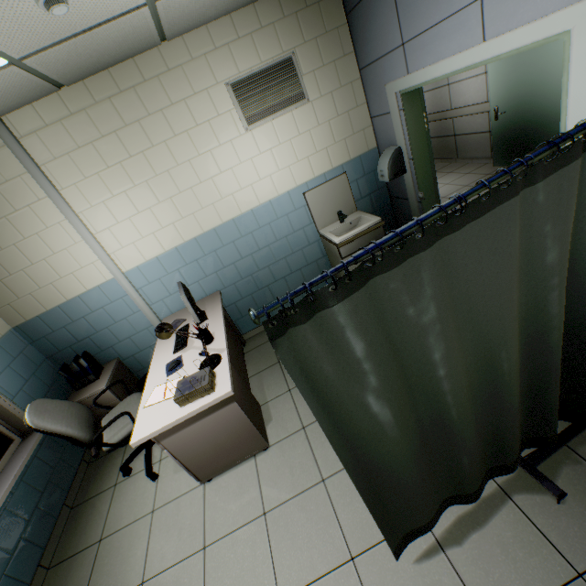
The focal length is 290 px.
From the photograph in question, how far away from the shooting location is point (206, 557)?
2.12 m

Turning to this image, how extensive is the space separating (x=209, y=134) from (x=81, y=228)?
1678 millimetres

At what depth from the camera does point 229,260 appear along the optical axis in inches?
146

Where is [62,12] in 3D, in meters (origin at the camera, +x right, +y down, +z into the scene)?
(-1.24, -1.52, 1.58)

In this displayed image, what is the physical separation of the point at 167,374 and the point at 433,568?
2.30 m

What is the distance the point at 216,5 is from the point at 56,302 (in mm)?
3406

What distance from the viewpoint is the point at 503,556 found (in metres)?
1.56

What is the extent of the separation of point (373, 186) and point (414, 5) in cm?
178

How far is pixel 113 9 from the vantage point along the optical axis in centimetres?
192

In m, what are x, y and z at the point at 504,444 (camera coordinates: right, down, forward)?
(1.11, 0.79, 1.54)

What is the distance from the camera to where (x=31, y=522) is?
2.59 meters

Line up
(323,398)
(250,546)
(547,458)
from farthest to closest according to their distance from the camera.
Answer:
1. (250,546)
2. (547,458)
3. (323,398)

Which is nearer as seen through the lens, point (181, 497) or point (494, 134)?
point (181, 497)

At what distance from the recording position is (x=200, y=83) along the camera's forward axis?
292cm

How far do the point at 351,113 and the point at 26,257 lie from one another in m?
3.92

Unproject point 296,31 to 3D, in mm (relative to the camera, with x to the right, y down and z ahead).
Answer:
(32, -2643, 2963)

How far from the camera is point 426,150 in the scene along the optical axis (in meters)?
3.14

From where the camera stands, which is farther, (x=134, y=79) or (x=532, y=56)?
(x=532, y=56)

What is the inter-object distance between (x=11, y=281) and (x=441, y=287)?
4.16m

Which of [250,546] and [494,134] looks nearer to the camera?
[250,546]

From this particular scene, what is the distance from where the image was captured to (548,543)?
1.53 m

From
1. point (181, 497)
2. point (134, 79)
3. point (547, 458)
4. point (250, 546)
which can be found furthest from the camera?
point (134, 79)

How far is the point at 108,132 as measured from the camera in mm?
2883
